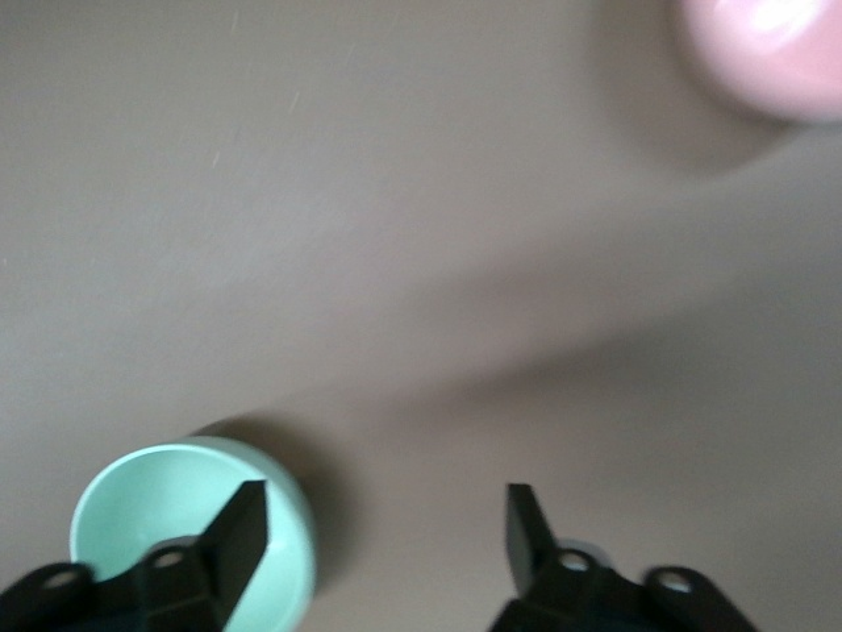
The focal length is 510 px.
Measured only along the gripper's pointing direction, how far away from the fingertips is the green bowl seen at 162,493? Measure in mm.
Roughly 145 mm ahead of the tips.
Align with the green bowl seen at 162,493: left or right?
I'm going with left.
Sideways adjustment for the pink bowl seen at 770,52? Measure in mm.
Maybe 183 mm to the right.
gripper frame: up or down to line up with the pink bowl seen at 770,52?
In the tool frame, pointing straight at the pink bowl seen at 770,52 requires the gripper to move up.
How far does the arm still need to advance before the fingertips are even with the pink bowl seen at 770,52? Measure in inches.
That'd be 4.1 in.
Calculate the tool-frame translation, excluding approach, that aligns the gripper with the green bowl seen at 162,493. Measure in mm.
It's 151 mm to the left and 66 mm down.
